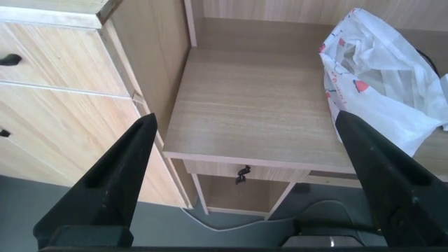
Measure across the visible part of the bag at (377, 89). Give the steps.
Actual span ≈ 25.2 cm
Opposite edges: (323, 43), (430, 135)
Span in pixels = √((430 − 323)² + (135 − 43)²) = 141 px
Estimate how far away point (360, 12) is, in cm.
48.8
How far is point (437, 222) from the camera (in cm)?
6.8
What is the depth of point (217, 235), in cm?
97.8
